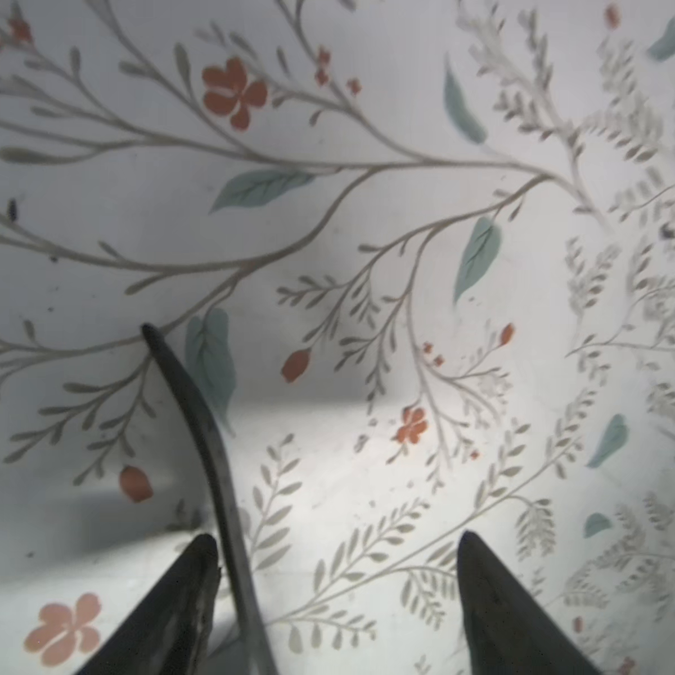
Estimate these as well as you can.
The up/down move of the end effector in its own frame that lines it up with the thin black strap near (196, 420) is 24 mm up.
Compared with the fingertips, the thin black strap near (196, 420) sits off to the side by 36 mm left.
Moving straight along its axis, the tool tip reaches the level of the thin black strap near (196, 420) after 19 mm.
